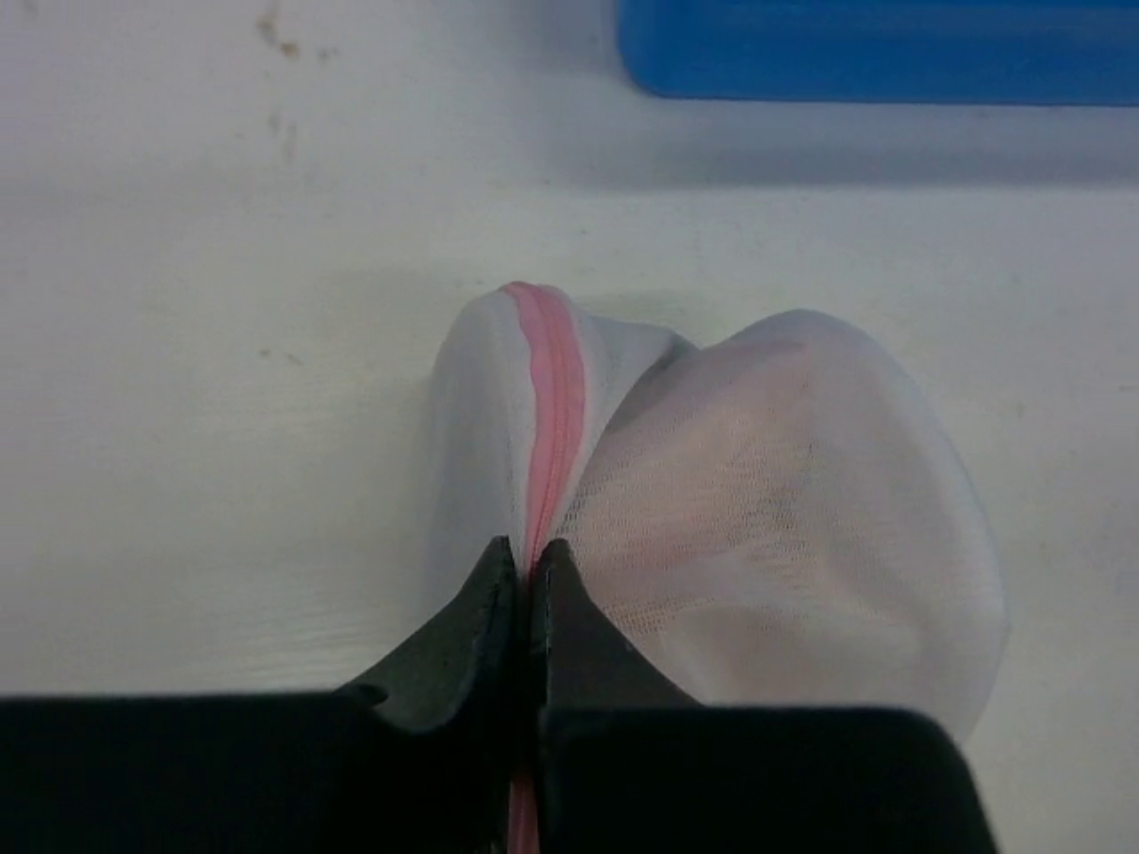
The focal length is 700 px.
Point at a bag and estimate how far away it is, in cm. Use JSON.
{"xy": [760, 499], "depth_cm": 21.2}
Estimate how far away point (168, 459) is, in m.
0.284
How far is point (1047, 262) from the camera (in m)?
0.347
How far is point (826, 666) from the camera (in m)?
0.213
